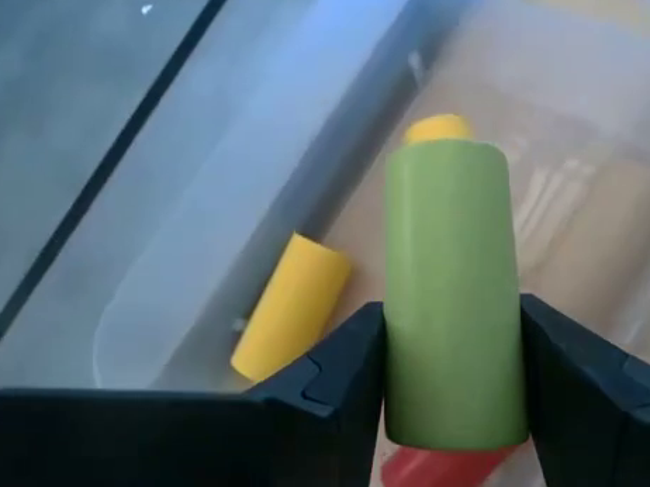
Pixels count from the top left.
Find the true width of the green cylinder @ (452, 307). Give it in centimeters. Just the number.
2.6
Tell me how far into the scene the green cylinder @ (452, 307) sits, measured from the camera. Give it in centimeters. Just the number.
8.6
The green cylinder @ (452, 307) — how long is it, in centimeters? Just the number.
5.9
